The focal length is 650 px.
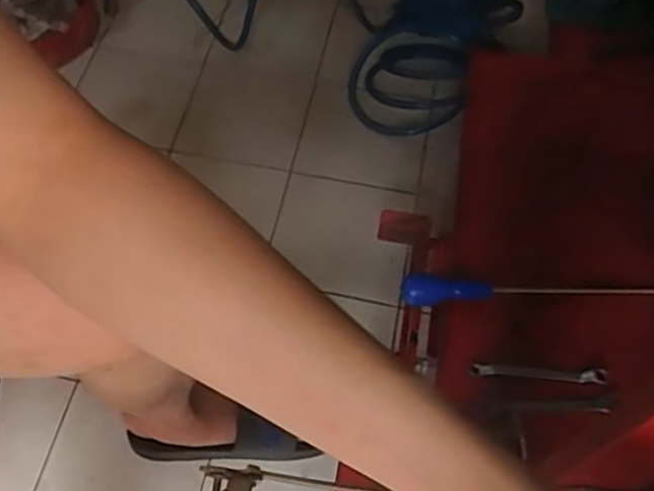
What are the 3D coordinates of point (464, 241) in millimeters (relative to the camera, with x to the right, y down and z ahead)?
(173, -5, 844)

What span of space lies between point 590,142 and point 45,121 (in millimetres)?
753

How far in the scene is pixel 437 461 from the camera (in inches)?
10.04

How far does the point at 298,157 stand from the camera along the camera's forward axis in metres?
1.025

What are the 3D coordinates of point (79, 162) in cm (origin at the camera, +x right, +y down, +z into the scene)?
(-10.6, -3.6, 27.4)

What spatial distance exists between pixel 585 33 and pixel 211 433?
711 mm

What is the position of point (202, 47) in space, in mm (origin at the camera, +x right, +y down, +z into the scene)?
(-213, -337, 1109)

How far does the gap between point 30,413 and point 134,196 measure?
626 mm

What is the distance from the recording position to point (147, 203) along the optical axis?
0.279 meters

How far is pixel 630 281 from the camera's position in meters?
0.747

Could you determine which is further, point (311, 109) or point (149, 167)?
point (311, 109)

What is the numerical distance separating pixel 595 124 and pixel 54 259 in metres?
0.762

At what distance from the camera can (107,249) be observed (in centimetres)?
27.4

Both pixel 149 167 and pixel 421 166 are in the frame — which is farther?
pixel 421 166

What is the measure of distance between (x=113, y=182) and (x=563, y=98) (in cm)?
74.3

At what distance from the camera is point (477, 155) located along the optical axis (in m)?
0.888

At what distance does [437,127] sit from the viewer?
3.370 feet

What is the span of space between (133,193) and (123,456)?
59.7 centimetres

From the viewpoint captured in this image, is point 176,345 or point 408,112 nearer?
point 176,345

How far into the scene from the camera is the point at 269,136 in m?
1.042

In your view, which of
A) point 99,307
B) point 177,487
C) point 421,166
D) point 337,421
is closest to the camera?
point 337,421

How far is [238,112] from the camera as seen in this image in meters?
1.069

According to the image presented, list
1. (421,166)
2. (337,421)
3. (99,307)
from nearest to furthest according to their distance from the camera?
(337,421) < (99,307) < (421,166)
